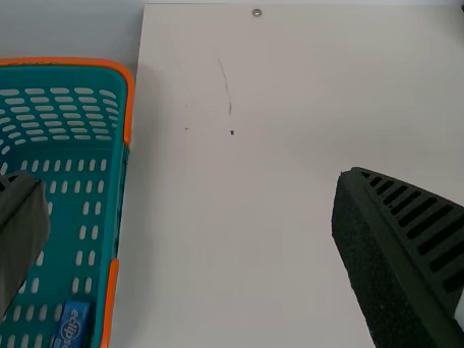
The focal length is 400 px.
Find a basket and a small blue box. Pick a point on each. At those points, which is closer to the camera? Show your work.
Basket: pixel (51, 118), depth ≈ 58.5 cm
Small blue box: pixel (69, 335), depth ≈ 50.0 cm
Comparison: 50.0 < 58.5
Closer: small blue box
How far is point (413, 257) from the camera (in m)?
0.079
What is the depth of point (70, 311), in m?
0.512
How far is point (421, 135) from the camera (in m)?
0.499
